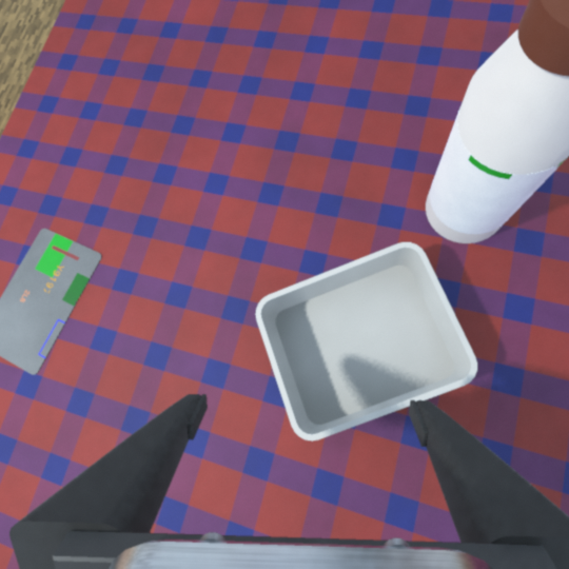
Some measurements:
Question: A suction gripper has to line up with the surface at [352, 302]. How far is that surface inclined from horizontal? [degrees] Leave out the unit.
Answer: 0

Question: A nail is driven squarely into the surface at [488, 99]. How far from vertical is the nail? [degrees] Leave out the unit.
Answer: 70

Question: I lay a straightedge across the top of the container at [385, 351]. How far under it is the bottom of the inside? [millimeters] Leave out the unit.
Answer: 32

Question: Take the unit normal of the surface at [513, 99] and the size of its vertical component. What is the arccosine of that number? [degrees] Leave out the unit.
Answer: 70

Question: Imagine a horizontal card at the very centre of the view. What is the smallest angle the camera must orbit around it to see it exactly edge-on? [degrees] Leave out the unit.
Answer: 72

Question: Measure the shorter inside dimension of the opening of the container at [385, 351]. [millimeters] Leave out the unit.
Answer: 67

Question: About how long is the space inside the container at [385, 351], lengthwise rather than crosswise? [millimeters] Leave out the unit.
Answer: 84

